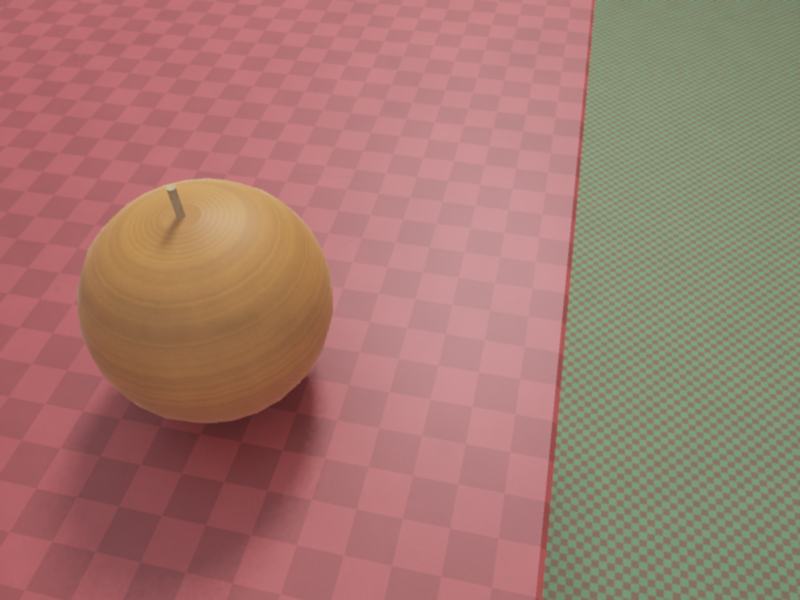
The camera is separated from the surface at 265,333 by 187 millimeters.
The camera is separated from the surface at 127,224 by 191 millimeters.
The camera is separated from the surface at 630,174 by 1577 millimeters.
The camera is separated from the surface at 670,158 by 1611 millimeters.
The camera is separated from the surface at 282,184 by 307 millimeters.
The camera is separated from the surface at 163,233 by 186 millimeters.
